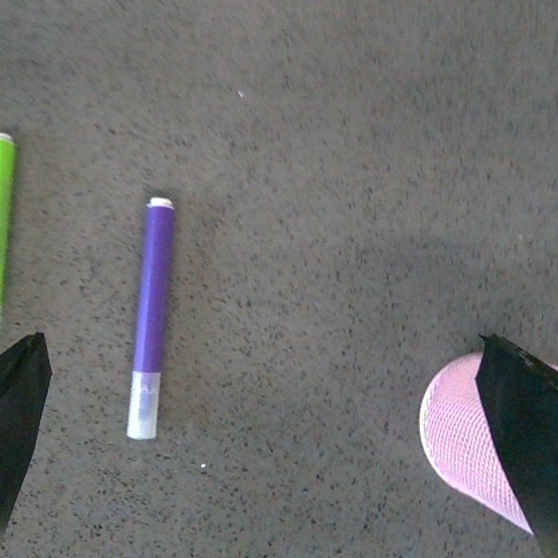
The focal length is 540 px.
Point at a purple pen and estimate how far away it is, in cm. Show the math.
Pixel: (160, 209)
Edges: (141, 439), (162, 199)
Size in pixels = sqrt((162 - 141)**2 + (439 - 199)**2) = 241 px
True size ~ 13.3 cm
Depth = focal length * true size / size in pixels = 540 * 13.3 / 241 = 29.8 cm
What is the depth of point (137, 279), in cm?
30.9
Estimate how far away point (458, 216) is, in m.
0.331
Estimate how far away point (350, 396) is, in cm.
30.8
